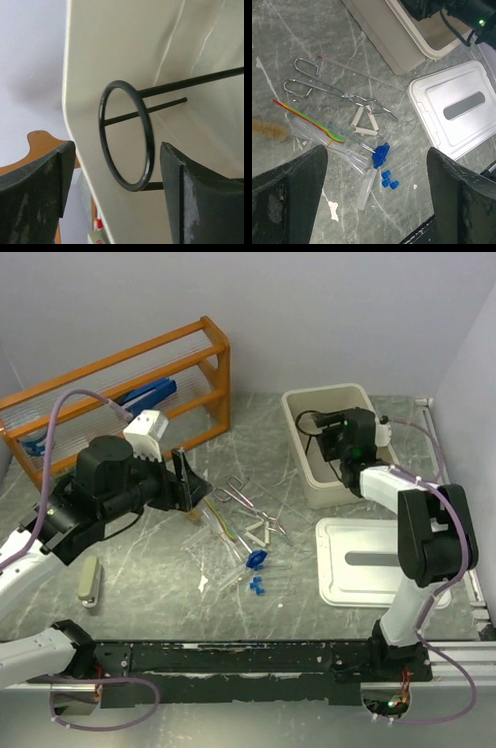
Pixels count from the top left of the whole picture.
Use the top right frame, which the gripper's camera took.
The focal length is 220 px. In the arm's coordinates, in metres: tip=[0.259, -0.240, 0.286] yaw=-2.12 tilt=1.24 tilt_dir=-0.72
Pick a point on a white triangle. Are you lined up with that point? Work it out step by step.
White triangle: at (366, 122)
Where the gripper would land if lowered vertically: (313, 175)
Gap right in the image ~ 0.095 m
Gap up in the image ~ 0.112 m
Image right, in the arm's axes = (cos(yaw), sin(yaw)) = (cos(-2.12), sin(-2.12)) = (-0.522, -0.853)
Image up, in the arm's axes = (-sin(yaw), cos(yaw)) = (0.853, -0.522)
Move = gap right * image right + gap up * image up = 0.095 * (-0.522, -0.853) + 0.112 * (0.853, -0.522) = (0.046, -0.139) m
Target = tip + move = (0.259, -0.240) + (0.046, -0.139) = (0.305, -0.379) m
Distance to move = sqrt(0.046**2 + (-0.139)**2) = 0.146 m
Lined up (within 0.02 m)? 0.146 >= 0.02, so no
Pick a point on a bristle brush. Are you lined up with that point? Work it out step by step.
Bristle brush: at (254, 127)
Where the gripper would land if lowered vertically: (313, 175)
Gap right in the image ~ -0.101 m
Gap up in the image ~ 0.069 m
Image right, in the arm's axes = (cos(yaw), sin(yaw)) = (cos(-2.12), sin(-2.12)) = (-0.522, -0.853)
Image up, in the arm's axes = (-sin(yaw), cos(yaw)) = (0.853, -0.522)
Move = gap right * image right + gap up * image up = -0.101 * (-0.522, -0.853) + 0.069 * (0.853, -0.522) = (0.112, 0.050) m
Target = tip + move = (0.259, -0.240) + (0.112, 0.050) = (0.371, -0.190) m
Distance to move = sqrt(0.112**2 + 0.050**2) = 0.123 m
Lined up (within 0.02 m)? 0.123 >= 0.02, so no
